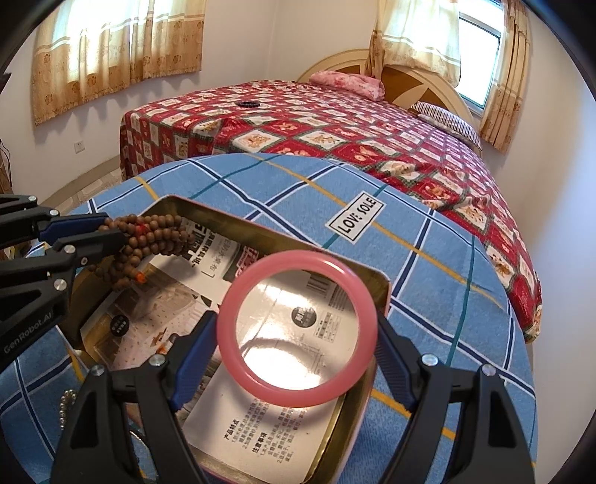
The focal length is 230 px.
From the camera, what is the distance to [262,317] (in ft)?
0.538

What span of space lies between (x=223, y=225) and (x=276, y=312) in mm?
83

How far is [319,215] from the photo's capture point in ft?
0.802

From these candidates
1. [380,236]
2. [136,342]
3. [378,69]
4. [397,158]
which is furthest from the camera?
[378,69]

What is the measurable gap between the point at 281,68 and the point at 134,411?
2.889 meters

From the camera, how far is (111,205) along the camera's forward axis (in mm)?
213

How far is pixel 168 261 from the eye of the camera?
184mm

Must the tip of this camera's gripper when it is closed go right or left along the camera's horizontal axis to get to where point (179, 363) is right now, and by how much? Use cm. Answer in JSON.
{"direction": "left", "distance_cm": 3.9}

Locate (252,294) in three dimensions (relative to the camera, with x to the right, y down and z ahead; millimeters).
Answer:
(-30, 32, 175)

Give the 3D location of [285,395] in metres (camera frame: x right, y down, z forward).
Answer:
(-0.002, 0.064, 0.089)

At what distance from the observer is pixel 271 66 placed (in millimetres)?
1987

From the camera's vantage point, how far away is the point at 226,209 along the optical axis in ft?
0.779

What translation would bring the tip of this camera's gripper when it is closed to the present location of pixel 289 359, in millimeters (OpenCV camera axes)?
(-2, 36, 15)

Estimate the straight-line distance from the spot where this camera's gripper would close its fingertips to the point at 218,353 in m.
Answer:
0.061

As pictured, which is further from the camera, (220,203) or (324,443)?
(220,203)

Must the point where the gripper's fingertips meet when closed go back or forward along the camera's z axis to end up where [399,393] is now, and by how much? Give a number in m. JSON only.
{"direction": "back", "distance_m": 0.066}

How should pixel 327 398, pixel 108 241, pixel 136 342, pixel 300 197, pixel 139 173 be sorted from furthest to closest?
pixel 139 173 > pixel 300 197 > pixel 136 342 > pixel 108 241 > pixel 327 398

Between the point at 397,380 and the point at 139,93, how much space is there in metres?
2.166

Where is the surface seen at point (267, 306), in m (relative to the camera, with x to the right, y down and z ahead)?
(-0.018, 0.040, 0.170)

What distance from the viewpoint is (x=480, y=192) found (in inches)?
18.48

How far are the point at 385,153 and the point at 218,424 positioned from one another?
1.709 ft

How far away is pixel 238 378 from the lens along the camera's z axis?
96mm

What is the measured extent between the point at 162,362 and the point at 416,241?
0.858ft

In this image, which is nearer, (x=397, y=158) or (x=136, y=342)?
(x=136, y=342)

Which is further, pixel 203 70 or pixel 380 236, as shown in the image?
pixel 203 70

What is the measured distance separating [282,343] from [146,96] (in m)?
2.132

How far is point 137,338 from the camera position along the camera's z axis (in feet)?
0.441
